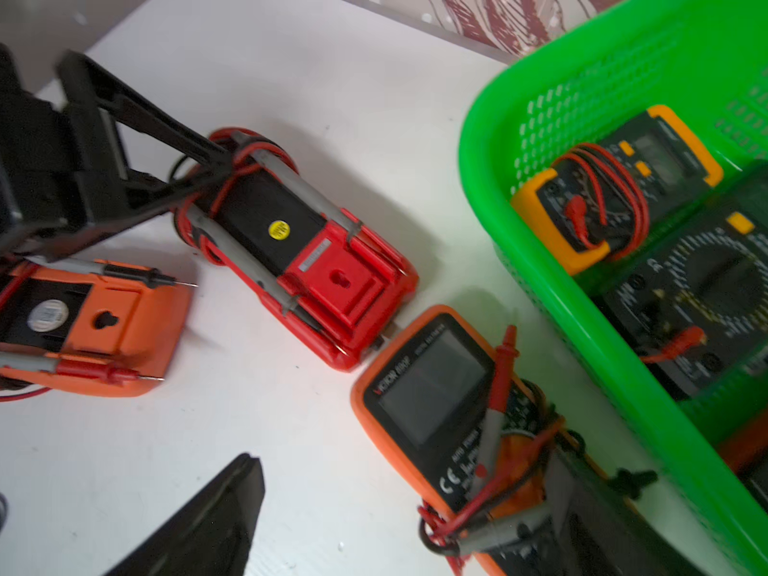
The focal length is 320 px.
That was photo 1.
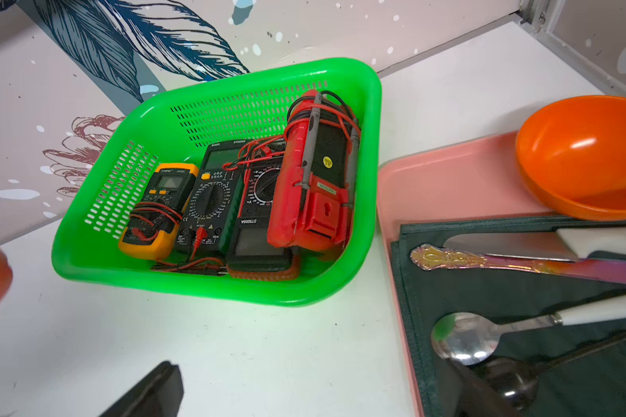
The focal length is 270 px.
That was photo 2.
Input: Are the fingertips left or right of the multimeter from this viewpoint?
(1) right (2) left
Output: (1) right
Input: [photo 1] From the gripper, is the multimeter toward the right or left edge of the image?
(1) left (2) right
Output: (2) right
